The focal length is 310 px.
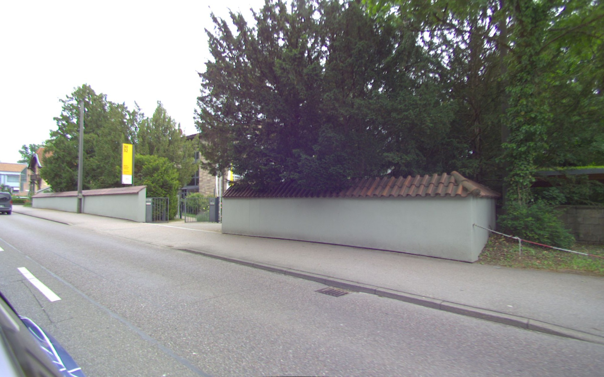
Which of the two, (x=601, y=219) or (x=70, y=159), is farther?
(x=70, y=159)

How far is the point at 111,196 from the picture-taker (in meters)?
21.7

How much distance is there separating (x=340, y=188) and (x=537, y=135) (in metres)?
5.90

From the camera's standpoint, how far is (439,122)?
25.8 ft

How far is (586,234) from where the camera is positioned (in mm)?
10295

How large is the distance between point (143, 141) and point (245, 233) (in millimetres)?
16805

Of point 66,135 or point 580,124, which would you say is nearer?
point 580,124

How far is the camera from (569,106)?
10.8 metres

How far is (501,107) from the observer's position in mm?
11424

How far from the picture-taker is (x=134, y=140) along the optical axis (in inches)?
1004

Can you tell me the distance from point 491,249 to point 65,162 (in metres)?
38.4

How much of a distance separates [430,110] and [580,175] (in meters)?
5.68

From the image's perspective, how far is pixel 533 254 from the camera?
7.95 m

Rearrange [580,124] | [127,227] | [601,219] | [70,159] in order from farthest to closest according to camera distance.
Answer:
[70,159] > [127,227] > [601,219] > [580,124]

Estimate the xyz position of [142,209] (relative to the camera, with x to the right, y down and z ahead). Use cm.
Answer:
(-931, 130, 1885)

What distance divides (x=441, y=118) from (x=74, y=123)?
40039mm

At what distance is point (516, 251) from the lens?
7930 millimetres

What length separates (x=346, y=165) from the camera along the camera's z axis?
8.62 metres

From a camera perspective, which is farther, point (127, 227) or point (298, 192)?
point (127, 227)

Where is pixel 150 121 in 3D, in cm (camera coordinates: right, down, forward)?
(-1213, -533, 2590)

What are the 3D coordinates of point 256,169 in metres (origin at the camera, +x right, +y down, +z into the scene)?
(-1.41, -0.60, 10.82)

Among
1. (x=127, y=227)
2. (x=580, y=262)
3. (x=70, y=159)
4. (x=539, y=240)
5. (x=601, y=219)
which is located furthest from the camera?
(x=70, y=159)

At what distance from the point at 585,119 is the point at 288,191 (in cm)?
985
